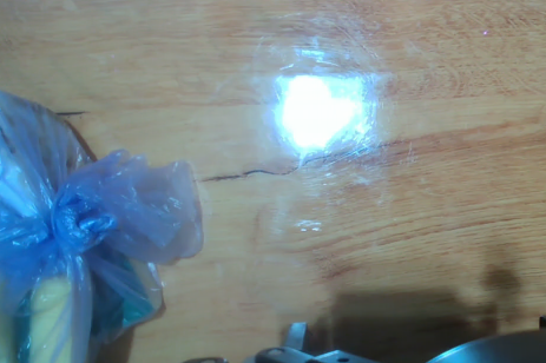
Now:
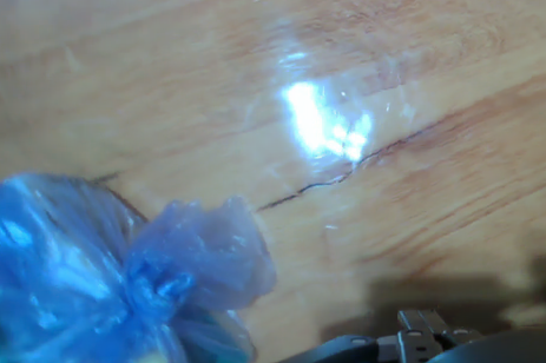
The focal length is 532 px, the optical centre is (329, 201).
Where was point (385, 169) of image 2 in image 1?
[328, 173]
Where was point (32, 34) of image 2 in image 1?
out of view
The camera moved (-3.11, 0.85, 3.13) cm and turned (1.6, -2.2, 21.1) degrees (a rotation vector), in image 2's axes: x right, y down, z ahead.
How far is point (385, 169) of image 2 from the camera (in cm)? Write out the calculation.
Same point in image 1: (328, 173)
Lens distortion: small
Without the rotation = (328, 173) rotated by (-1.6, 2.2, -21.1) degrees = (341, 186)
Shift in x = 341 - 385 = -44 px
Pixels from centre = 341 - 329 = 12 px
Depth = (focal length * move right - pixels from centre * move ahead) / shift = (532 * (-3.11) - 12 * 3.13) / (-44) = (-1654.52 - 37.56) / (-44) = -1692.08 / (-44) = 38.5 cm
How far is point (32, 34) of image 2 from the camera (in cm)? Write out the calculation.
Same point in image 1: out of view, so can't triangulate
Depth ~ 40.2 cm
